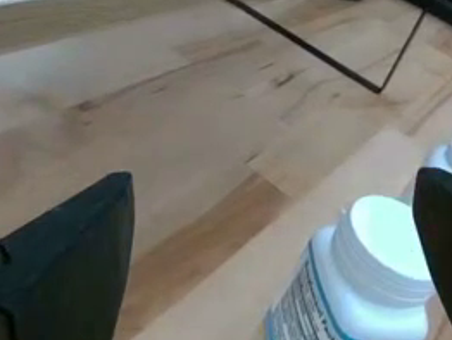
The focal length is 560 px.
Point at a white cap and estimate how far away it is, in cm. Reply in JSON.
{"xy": [376, 240], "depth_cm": 19.2}
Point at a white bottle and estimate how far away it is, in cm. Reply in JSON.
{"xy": [345, 325], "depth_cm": 19.4}
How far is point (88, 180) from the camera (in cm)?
29.1
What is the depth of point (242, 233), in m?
0.294
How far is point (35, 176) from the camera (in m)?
0.281
